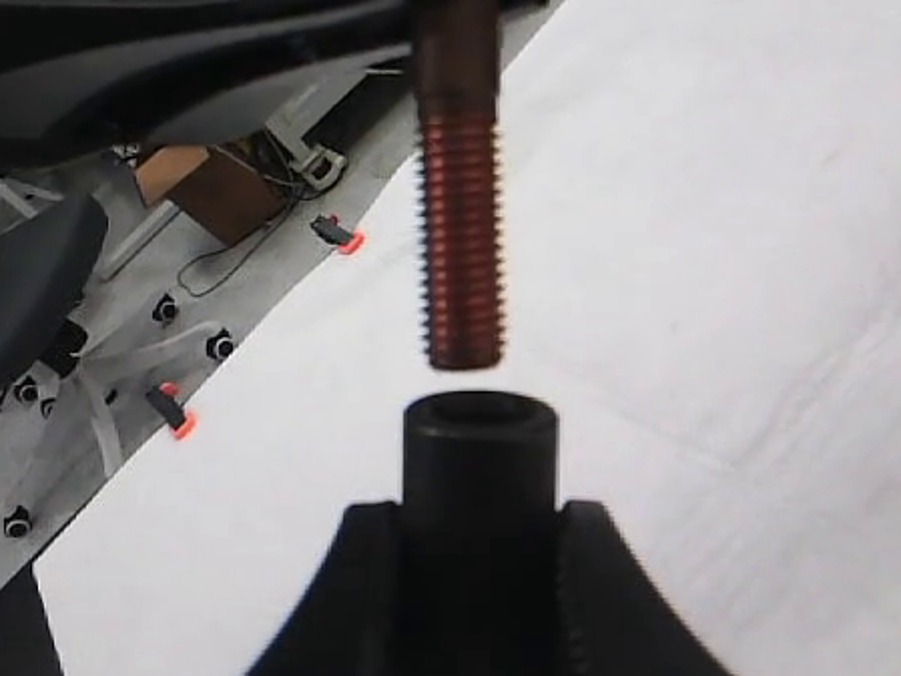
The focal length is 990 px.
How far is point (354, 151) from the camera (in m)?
2.296
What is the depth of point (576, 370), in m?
0.468
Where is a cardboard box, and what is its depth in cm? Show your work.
Pixel: (209, 183)
Opposite edges: (149, 158), (265, 222)
Size in the image = √((265 − 149)² + (222 − 158)²) = 132 px
Real size ≈ 29.3 cm
Depth = focal length × real size ÷ size in the image = 990 × 29.3 ÷ 132 = 219.8 cm
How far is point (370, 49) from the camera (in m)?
0.096
